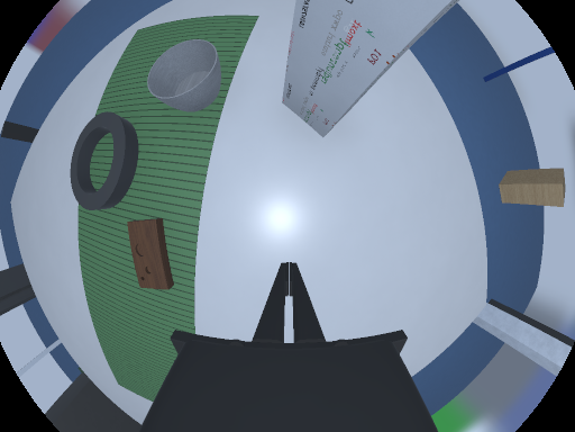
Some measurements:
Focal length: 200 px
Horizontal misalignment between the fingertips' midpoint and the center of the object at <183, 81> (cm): 18.7 centimeters
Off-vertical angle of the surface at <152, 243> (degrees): 89 deg
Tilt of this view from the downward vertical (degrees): 7 deg
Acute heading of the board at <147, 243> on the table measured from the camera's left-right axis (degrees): 86 deg
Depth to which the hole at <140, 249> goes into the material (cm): 0.3 centimeters
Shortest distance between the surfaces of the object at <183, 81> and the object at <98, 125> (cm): 5.1 centimeters
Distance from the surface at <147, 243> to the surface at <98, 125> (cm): 15.3 centimeters
